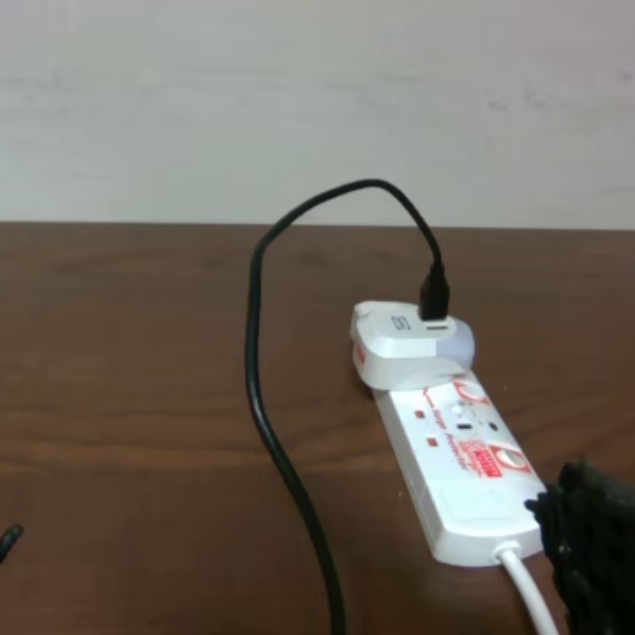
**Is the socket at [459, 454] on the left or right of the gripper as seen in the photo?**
Right

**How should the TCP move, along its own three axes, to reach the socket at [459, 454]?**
4.3 in to the right, 4.7 in down and 6.8 in forward

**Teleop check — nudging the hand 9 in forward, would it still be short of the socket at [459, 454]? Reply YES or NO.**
NO

